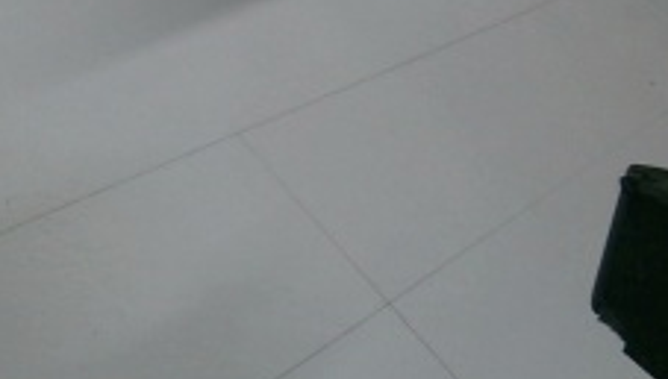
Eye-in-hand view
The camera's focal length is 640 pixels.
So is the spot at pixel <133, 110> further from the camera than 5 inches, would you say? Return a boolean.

True

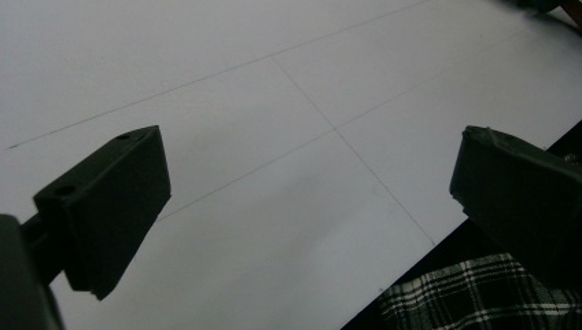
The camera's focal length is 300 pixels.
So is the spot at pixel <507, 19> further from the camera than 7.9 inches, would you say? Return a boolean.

True

